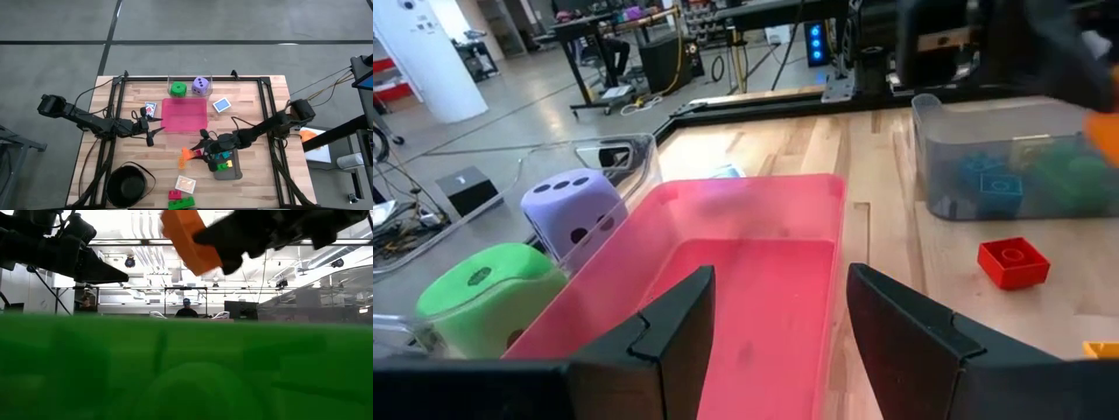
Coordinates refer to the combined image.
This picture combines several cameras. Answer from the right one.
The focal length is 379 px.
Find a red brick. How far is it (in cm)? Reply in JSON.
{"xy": [1013, 262], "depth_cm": 26.6}
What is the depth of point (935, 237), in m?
0.333
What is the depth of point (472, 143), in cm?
409.6
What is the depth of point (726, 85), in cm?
419.0
